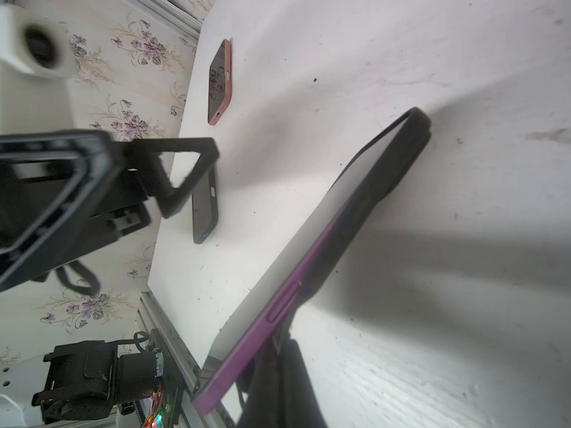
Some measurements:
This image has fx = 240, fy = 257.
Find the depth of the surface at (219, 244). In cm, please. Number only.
33.6
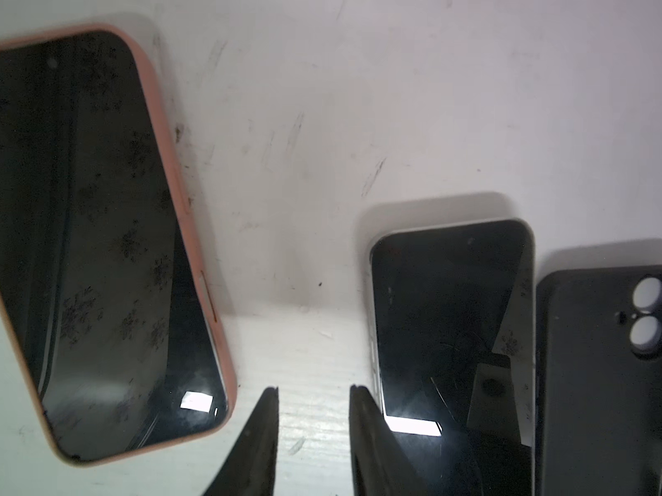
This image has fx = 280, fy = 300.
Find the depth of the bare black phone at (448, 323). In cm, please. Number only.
12.3
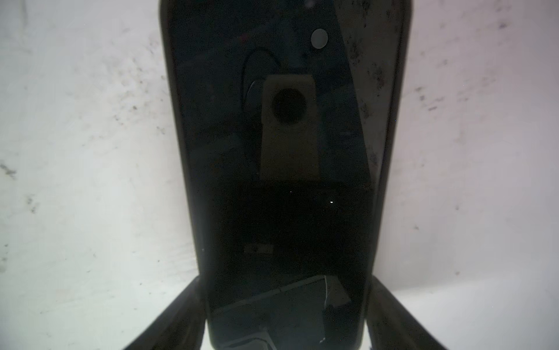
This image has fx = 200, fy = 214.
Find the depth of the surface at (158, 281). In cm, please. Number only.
10.3
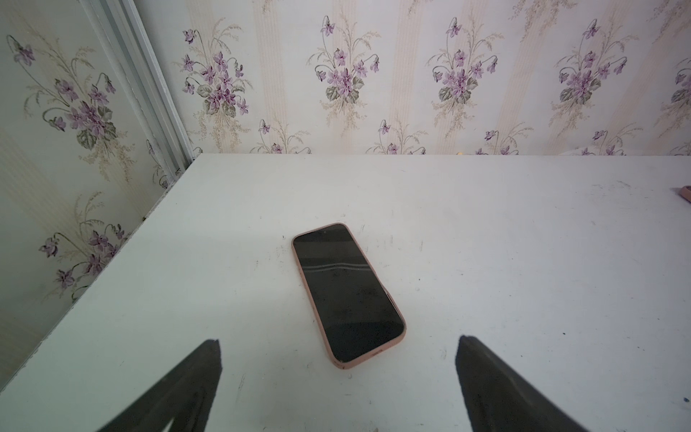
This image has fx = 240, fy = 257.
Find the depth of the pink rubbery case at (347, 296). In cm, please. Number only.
24.1
